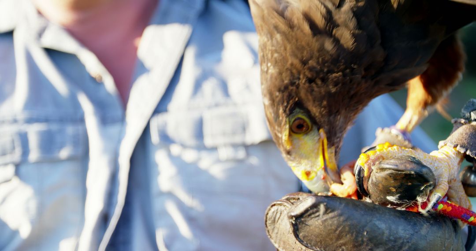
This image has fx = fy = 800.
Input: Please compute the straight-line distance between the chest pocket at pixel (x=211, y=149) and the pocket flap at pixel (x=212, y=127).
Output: 2.3 cm
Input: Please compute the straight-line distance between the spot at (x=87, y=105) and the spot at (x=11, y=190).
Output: 11.1 cm
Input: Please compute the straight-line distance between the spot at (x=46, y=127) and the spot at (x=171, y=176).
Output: 13.3 cm
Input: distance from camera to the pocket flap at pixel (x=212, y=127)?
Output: 80.8 cm
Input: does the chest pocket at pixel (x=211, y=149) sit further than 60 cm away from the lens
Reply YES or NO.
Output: YES
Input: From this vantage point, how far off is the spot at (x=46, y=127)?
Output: 79.0 cm
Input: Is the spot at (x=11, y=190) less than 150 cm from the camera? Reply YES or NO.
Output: YES
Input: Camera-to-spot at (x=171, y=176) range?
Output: 78.9 cm
